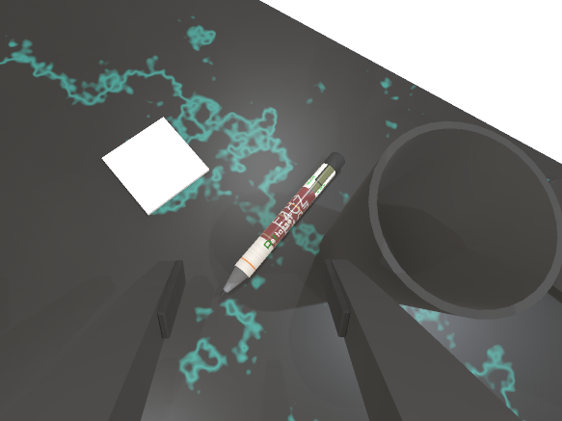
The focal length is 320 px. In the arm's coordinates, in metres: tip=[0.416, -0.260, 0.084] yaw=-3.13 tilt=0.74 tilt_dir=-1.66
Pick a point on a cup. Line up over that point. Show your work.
Cup: at (453, 223)
Going straight down, the gripper lands at: (242, 285)
Offset right in the image ~ 0.101 m
Offset up in the image ~ 0.027 m
Image right, in the arm's axes = (cos(yaw), sin(yaw)) = (cos(-3.13), sin(-3.13)) = (-1.000, -0.012)
Image up, in the arm's axes = (-sin(yaw), cos(yaw)) = (0.012, -1.000)
Move = offset right * image right + offset up * image up = 0.101 * (-1.000, -0.012) + 0.027 * (0.012, -1.000) = (-0.101, -0.028) m
Target = tip + move = (0.416, -0.260) + (-0.101, -0.028) = (0.315, -0.288) m
Length of the move = sqrt((-0.101)**2 + (-0.028)**2) = 0.105 m
Already lined up (within 0.02 m)? 0.105 >= 0.02, so no
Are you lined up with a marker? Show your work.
Marker: at (283, 222)
Going straight down, the gripper lands at: (242, 285)
Offset right in the image ~ 0.024 m
Offset up in the image ~ 0.038 m
Image right, in the arm's axes = (cos(yaw), sin(yaw)) = (cos(-3.13), sin(-3.13)) = (-1.000, -0.012)
Image up, in the arm's axes = (-sin(yaw), cos(yaw)) = (0.012, -1.000)
Move = offset right * image right + offset up * image up = 0.024 * (-1.000, -0.012) + 0.038 * (0.012, -1.000) = (-0.024, -0.038) m
Target = tip + move = (0.416, -0.260) + (-0.024, -0.038) = (0.392, -0.298) m
Length of the move = sqrt((-0.024)**2 + (-0.038)**2) = 0.045 m
Lined up (within 0.02 m)? 0.045 >= 0.02, so no
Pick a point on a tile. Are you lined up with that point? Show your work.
Tile: at (155, 165)
Going straight down, the gripper lands at: (242, 285)
Offset right in the image ~ -0.056 m
Offset up in the image ~ 0.078 m
Image right, in the arm's axes = (cos(yaw), sin(yaw)) = (cos(-3.13), sin(-3.13)) = (-1.000, -0.012)
Image up, in the arm's axes = (-sin(yaw), cos(yaw)) = (0.012, -1.000)
Move = offset right * image right + offset up * image up = -0.056 * (-1.000, -0.012) + 0.078 * (0.012, -1.000) = (0.057, -0.077) m
Target = tip + move = (0.416, -0.260) + (0.057, -0.077) = (0.473, -0.337) m
Length of the move = sqrt(0.057**2 + (-0.077)**2) = 0.096 m
Lined up (within 0.02 m)? 0.096 >= 0.02, so no
